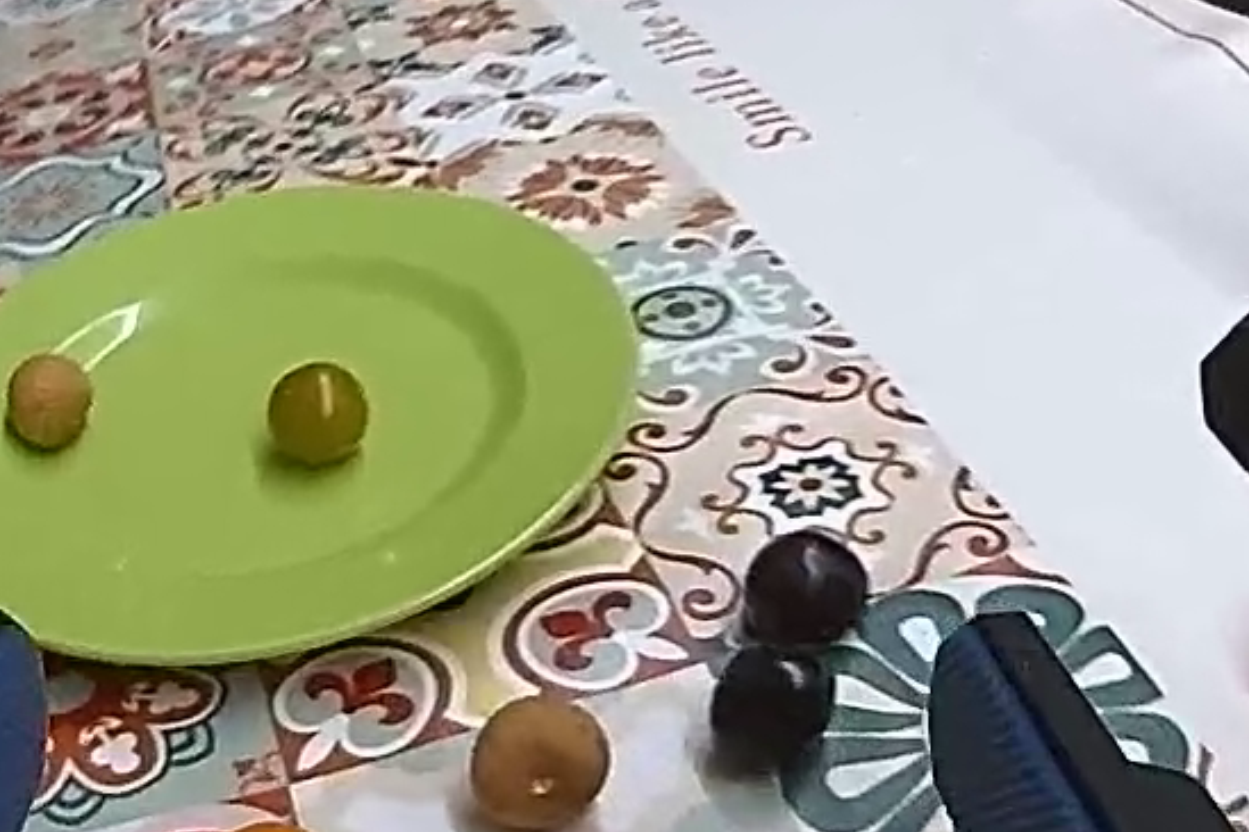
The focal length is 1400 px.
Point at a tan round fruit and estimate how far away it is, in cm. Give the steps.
Position in the image: (533, 762)
Opposite edges: (469, 763), (608, 763)
Size in pixels = 608 − 469 = 139 px
Real size ≈ 2.8 cm
Distance = focal length × real size / size in pixels = 1400 × 2.8 / 139 = 28.2 cm
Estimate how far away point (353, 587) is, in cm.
32.6
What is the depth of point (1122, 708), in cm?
28.3
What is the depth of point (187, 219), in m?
0.487
